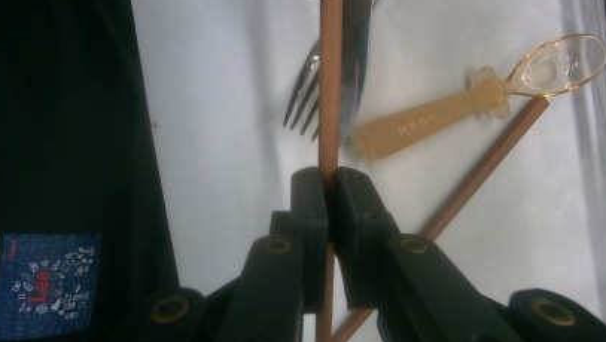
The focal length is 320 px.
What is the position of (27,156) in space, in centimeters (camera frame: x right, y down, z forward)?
(-13.1, -0.7, 15.1)

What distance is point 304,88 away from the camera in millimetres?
155

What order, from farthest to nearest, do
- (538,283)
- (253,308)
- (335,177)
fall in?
(538,283) > (335,177) > (253,308)

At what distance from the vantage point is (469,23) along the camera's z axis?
167mm

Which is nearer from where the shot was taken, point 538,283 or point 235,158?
point 235,158

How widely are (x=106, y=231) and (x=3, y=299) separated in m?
0.050

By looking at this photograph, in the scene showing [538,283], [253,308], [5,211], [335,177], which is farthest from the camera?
[538,283]

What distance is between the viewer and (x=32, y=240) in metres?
0.153

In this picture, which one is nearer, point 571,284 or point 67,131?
point 67,131

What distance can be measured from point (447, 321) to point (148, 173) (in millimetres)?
147

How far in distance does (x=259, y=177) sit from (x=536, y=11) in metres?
0.169

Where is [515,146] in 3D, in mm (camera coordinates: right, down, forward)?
(113, -13, 172)

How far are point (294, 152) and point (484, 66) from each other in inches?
4.31

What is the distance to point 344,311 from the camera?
163 mm

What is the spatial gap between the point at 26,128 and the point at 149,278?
0.308 feet

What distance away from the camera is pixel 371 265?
0.072 metres

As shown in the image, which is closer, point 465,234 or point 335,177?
point 335,177

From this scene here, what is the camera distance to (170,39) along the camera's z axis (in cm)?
14.8

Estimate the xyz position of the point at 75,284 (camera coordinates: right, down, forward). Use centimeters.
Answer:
(-11.5, 5.8, 16.1)

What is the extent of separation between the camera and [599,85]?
0.177m

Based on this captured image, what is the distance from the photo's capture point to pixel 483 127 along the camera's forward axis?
170mm

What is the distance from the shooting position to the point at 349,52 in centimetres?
13.8

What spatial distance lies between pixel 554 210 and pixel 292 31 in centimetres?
16.8
